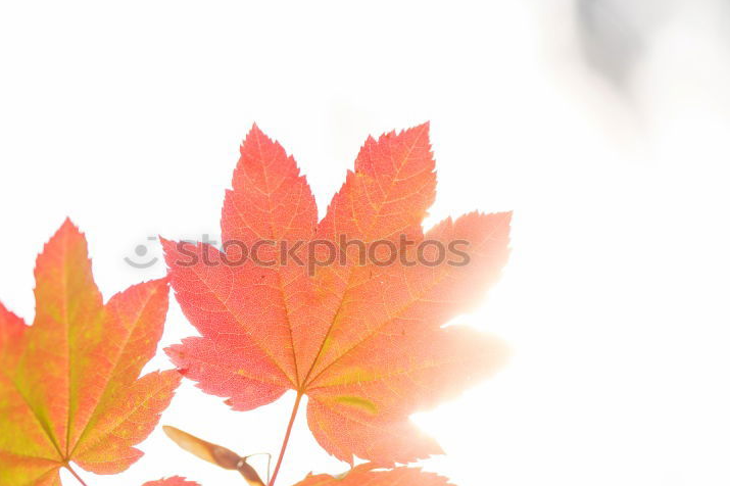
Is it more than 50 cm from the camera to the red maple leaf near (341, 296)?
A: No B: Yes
A
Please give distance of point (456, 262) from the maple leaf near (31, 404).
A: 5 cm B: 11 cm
B
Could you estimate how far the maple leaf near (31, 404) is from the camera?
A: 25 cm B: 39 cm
A
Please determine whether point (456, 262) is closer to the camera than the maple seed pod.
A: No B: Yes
A
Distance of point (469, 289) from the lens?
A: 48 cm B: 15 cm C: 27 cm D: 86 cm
C
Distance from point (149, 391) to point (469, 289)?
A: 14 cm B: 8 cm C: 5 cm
B
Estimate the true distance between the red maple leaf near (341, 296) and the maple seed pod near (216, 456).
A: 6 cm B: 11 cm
A
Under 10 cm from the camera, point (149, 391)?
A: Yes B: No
B
